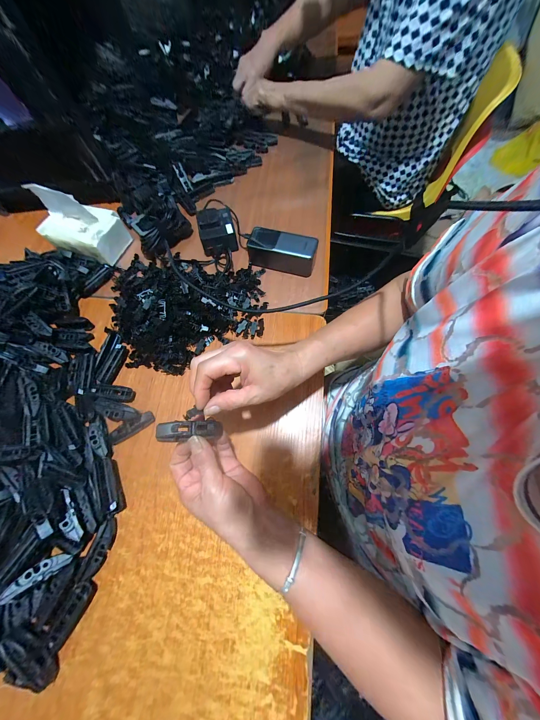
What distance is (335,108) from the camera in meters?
0.546

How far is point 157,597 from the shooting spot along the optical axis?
304mm

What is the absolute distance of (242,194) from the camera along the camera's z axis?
22.29 inches

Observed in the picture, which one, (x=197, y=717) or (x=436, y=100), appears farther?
(x=436, y=100)

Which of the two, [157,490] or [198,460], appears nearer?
[198,460]

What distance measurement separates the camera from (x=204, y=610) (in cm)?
29.7

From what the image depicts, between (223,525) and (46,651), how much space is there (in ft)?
0.924

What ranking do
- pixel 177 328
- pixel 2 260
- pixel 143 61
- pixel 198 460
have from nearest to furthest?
pixel 198 460 < pixel 177 328 < pixel 2 260 < pixel 143 61

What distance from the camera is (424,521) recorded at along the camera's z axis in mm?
196

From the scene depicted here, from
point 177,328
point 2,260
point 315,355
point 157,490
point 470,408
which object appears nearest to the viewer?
point 470,408

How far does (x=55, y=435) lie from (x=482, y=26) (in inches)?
41.50

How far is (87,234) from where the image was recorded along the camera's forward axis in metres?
0.454

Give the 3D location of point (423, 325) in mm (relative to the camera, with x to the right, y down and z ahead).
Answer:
(161, -36, 247)

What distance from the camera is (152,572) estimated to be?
313 millimetres

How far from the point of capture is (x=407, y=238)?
0.855m

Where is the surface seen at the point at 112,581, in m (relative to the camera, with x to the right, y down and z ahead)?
(-0.208, 0.292, 0.312)

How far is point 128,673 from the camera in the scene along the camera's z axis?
27.9 centimetres

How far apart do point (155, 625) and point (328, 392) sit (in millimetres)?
405

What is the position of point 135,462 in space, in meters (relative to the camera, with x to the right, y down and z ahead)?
(-0.206, 0.157, 0.363)

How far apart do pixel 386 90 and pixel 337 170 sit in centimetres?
20.4

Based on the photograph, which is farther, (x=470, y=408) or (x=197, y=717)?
(x=197, y=717)

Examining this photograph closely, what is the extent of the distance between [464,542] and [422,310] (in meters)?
0.201

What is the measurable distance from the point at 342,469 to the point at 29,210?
94.4cm
